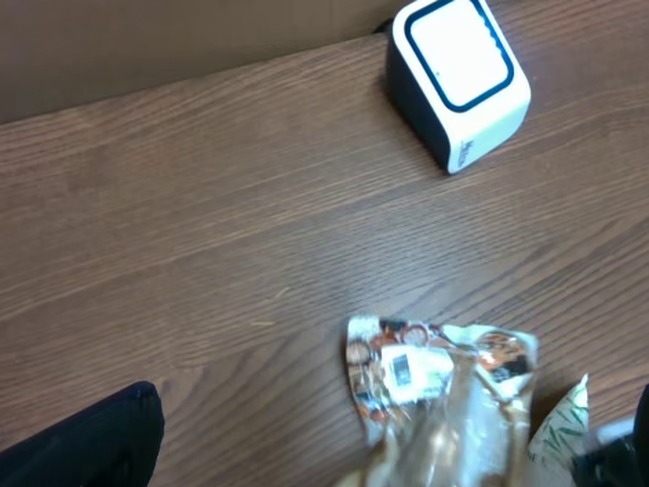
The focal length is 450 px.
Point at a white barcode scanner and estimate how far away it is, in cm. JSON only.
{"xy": [459, 88], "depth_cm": 35.1}
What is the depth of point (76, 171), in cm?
37.7
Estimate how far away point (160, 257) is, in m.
0.36
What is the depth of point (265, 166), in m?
0.39
